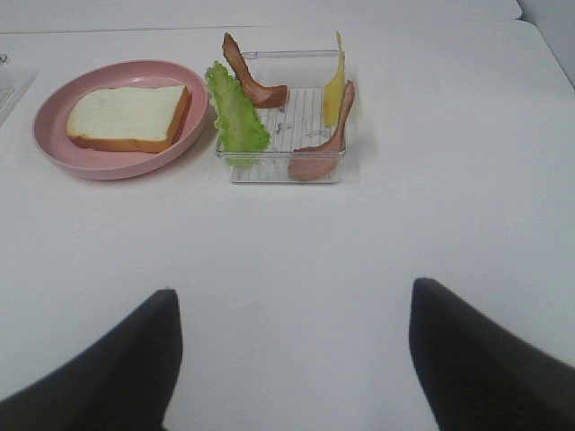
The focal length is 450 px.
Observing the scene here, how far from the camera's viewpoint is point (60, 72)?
2.114 ft

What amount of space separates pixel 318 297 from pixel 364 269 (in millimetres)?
50

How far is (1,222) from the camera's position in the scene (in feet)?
1.534

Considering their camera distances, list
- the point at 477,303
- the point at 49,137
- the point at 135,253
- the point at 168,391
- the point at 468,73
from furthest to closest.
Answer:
the point at 468,73, the point at 49,137, the point at 135,253, the point at 477,303, the point at 168,391

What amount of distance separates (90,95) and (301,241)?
0.330 metres

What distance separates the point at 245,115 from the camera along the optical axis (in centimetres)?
50.0

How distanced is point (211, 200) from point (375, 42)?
1.151ft

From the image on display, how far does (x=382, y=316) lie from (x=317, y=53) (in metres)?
0.339

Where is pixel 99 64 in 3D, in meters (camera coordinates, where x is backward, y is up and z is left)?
(-0.652, 0.194, 0.271)

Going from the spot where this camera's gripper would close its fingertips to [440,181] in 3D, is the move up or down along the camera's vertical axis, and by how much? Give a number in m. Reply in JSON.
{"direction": "up", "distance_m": 0.049}

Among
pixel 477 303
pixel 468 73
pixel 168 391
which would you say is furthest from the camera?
pixel 468 73

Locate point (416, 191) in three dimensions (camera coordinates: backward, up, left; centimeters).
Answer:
(-45.9, 0.7, -13.2)

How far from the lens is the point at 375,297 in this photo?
15.08 inches

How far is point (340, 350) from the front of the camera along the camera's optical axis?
355 mm

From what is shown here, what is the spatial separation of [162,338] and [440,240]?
1.174 ft

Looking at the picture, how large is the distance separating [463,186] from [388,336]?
0.186m

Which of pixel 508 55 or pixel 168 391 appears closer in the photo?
pixel 168 391

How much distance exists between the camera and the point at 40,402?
70mm

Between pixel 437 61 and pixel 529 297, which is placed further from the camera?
pixel 437 61

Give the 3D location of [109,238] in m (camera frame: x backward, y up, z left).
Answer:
(-0.445, -0.039, 0.176)

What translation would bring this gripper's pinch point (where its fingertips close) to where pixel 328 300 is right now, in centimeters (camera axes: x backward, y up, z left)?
(-26.5, -5.6, -3.5)

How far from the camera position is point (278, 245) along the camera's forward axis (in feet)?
1.397

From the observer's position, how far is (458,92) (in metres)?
0.559

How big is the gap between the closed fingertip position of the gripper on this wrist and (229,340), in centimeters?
26.5

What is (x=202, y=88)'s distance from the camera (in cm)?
55.6

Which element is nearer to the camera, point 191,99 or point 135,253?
point 135,253

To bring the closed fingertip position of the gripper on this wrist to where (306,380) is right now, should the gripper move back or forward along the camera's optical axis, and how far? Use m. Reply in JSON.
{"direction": "forward", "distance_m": 0.222}
